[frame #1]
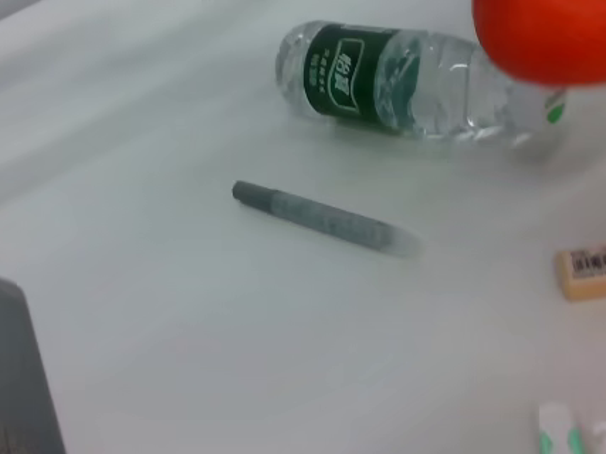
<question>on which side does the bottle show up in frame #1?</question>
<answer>Right</answer>
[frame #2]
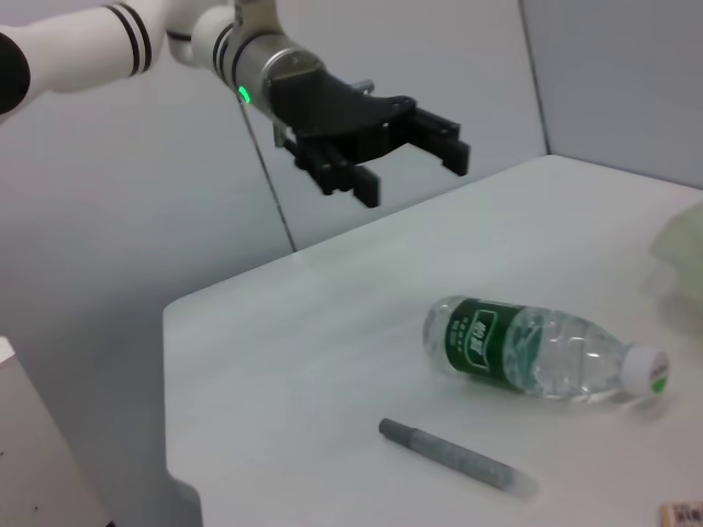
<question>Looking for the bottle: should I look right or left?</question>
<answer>Right</answer>
